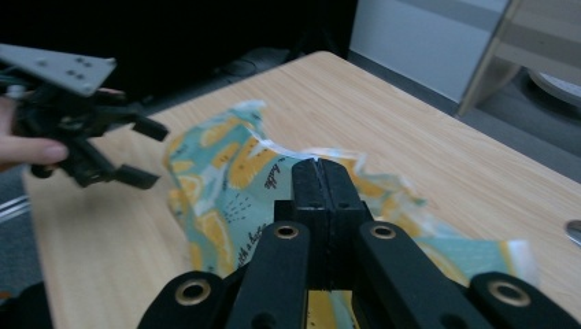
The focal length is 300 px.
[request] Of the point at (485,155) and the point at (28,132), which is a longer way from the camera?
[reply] the point at (485,155)
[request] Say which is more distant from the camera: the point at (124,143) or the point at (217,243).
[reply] the point at (124,143)
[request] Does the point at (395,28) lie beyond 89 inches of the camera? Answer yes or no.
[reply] no
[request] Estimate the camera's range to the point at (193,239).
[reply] approximately 13.0 inches
